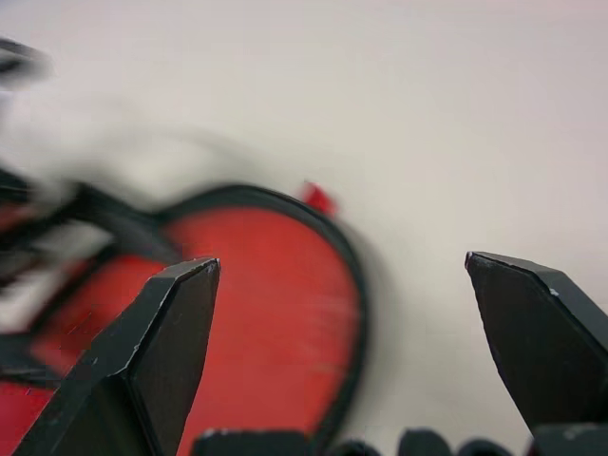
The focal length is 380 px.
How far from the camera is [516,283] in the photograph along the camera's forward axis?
81mm

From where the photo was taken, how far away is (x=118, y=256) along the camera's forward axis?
22.2 cm

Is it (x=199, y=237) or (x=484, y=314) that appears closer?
(x=484, y=314)

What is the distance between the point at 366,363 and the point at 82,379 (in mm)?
138

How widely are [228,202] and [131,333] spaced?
18.1cm

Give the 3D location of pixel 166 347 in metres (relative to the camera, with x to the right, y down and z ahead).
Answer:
(-0.024, 0.022, 0.068)

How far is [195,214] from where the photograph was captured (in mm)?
240

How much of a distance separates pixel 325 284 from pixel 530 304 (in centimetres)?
12.7

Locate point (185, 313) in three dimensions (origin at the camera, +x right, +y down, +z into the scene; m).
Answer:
(-0.024, 0.018, 0.078)

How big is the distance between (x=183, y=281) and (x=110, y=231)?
155mm

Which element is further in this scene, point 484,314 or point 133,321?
point 484,314

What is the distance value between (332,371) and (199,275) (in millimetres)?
107

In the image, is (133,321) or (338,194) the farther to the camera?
(338,194)

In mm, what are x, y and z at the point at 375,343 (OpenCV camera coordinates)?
(38, 57, 185)

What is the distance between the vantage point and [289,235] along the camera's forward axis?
0.720 feet

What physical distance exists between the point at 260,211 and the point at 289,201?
19 millimetres

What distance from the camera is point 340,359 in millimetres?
174

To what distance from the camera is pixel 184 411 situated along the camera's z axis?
0.251 ft

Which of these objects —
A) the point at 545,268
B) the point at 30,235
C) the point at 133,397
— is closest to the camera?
the point at 133,397

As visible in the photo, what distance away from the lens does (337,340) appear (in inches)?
7.05

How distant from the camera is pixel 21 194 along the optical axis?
0.18 metres

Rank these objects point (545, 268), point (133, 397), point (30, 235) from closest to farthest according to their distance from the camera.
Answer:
point (133, 397)
point (545, 268)
point (30, 235)

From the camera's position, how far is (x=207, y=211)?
0.787 feet
